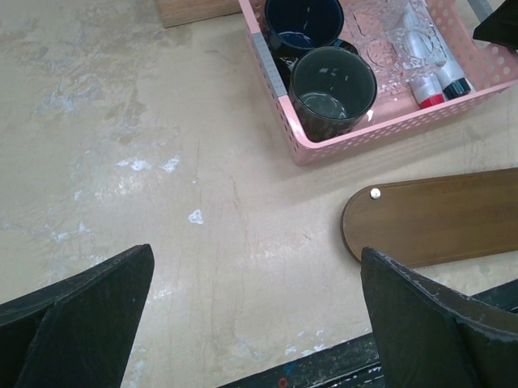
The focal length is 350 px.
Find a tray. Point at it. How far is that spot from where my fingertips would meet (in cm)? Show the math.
Where the fingertips would meet: at (255, 253), depth ≈ 14.8 cm
Tray: at (460, 214), depth ≈ 41.2 cm
Forward = object depth - fingertip depth = 41.2 - 14.8 = 26.4 cm
Right of the fingertips ≈ 23.0 cm
Down from the fingertips ≈ -0.2 cm
Total distance = sqrt(forward^2 + right^2 + down^2) = sqrt(26.4^2 + 23.0^2 + (-0.2)^2) = 35.0 cm
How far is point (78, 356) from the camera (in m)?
0.091
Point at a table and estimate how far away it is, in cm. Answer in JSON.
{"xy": [47, 121], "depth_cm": 40.6}
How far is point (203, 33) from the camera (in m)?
0.461
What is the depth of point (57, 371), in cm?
8.3
